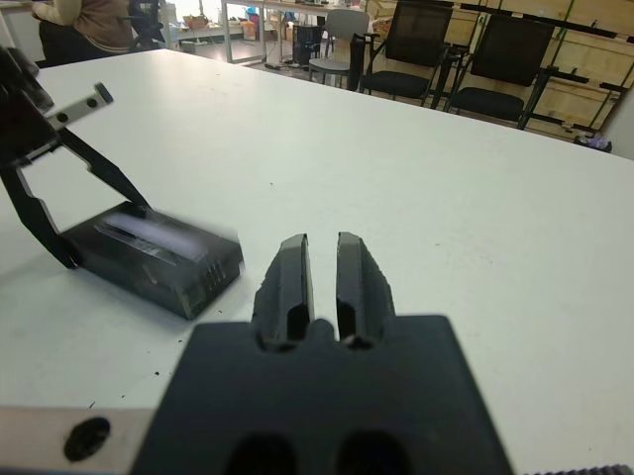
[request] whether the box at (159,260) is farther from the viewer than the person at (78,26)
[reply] no
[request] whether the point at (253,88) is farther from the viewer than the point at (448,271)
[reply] yes
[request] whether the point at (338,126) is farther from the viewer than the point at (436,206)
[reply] yes
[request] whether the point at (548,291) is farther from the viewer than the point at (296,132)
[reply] no
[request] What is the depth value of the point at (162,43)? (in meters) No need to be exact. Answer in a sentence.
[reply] The point at (162,43) lies at roughly 2.37 meters from the camera.
